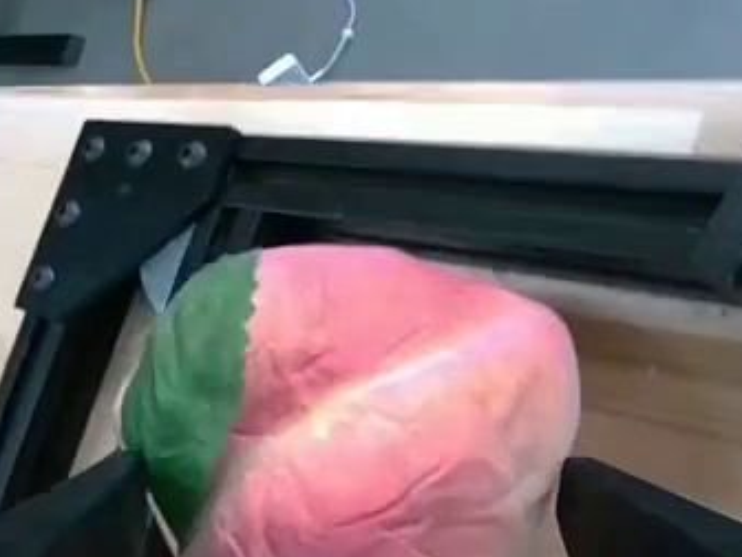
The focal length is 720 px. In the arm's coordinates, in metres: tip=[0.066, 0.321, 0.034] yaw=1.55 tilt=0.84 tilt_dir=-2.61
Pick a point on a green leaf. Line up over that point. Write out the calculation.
Green leaf: pixel (188, 394)
Going straight down, the gripper lands at: (368, 490)
Error right in the image ≈ -0.016 m
Error up in the image ≈ 0.012 m
Image right, in the arm's axes = (cos(yaw), sin(yaw)) = (cos(1.55), sin(1.55)) = (0.021, 1.000)
Image up, in the arm's axes = (-sin(yaw), cos(yaw)) = (-1.000, 0.021)
Move = error right × image right + error up × image up = -0.016 × (0.021, 1.000) + 0.012 × (-1.000, 0.021) = (-0.012, -0.016) m
Goal = tip + move = (0.066, 0.321) + (-0.012, -0.016) = (0.054, 0.305) m
Distance to move = √((-0.012)² + (-0.016)²) = 0.02000 m
Lined up before moving (within 0.02 m)? 0.02000 ≥ 0.02, so no
